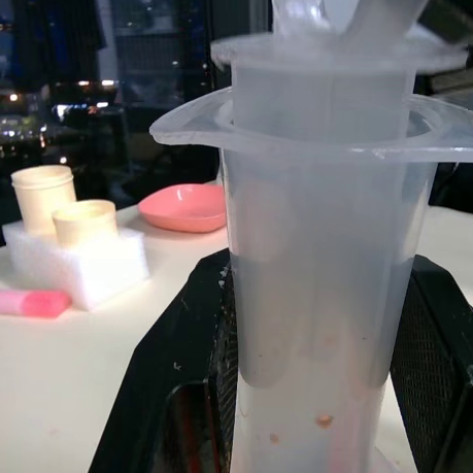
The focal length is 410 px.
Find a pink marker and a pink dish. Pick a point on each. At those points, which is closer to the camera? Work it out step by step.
Pink marker: pixel (7, 300), depth ≈ 39.7 cm
Pink dish: pixel (188, 206), depth ≈ 65.2 cm
Comparison: 39.7 < 65.2
Closer to the camera: pink marker
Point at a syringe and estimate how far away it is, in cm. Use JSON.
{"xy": [321, 288], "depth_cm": 7.0}
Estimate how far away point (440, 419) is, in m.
0.064
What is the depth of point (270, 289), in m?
0.072
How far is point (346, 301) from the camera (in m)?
0.071
